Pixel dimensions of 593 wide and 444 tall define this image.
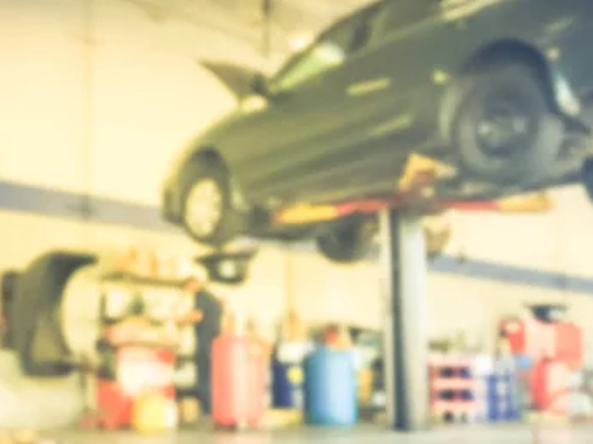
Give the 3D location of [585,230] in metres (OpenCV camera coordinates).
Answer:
(5.20, 0.17, 14.15)

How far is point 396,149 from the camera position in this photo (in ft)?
16.8

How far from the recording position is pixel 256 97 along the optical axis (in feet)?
19.9

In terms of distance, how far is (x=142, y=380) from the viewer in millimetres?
6978

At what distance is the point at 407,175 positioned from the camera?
551 cm

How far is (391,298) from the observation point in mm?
5729

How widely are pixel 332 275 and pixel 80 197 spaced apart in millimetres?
3539

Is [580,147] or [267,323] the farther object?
[267,323]

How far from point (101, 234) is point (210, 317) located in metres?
1.48

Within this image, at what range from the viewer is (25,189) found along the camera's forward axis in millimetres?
7593

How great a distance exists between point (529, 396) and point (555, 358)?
3.21ft

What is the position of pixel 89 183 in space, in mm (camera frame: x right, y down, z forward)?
(-2190, -398, 8127)

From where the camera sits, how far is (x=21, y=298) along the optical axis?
6882 millimetres

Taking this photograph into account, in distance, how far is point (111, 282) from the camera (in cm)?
779

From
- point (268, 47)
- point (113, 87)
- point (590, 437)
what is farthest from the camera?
point (268, 47)

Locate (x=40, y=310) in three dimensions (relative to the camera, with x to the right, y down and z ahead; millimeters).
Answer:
(-2322, 798, 6880)

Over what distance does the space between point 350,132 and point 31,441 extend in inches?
111

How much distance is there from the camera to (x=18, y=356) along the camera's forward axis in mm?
7237

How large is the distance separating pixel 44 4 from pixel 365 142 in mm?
4618

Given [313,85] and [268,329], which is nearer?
[313,85]

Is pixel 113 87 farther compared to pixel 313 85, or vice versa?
pixel 113 87

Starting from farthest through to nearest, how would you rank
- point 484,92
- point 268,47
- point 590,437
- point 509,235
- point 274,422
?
point 509,235
point 268,47
point 274,422
point 590,437
point 484,92

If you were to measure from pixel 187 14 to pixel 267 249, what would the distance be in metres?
2.95
